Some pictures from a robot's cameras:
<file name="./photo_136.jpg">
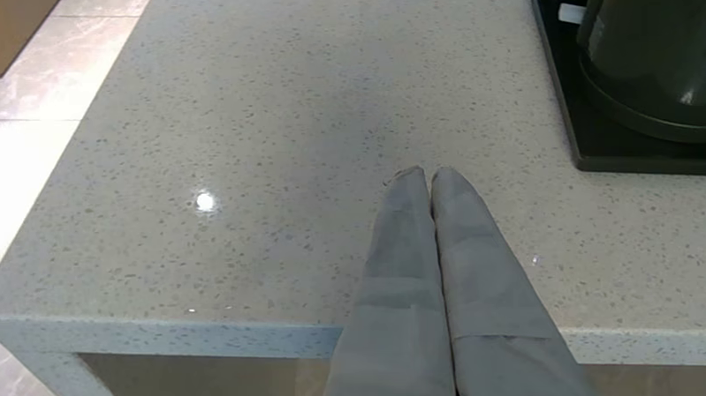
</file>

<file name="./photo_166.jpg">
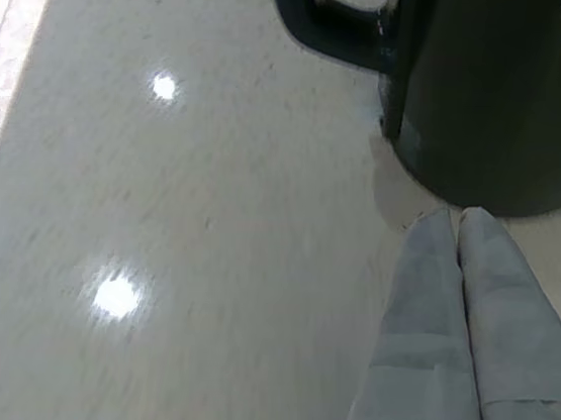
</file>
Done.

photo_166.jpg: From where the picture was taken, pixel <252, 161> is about 15in away.
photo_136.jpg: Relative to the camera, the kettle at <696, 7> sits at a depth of 13in.
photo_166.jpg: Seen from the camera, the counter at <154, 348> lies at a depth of 13in.
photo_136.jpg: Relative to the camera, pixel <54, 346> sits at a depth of 14in.
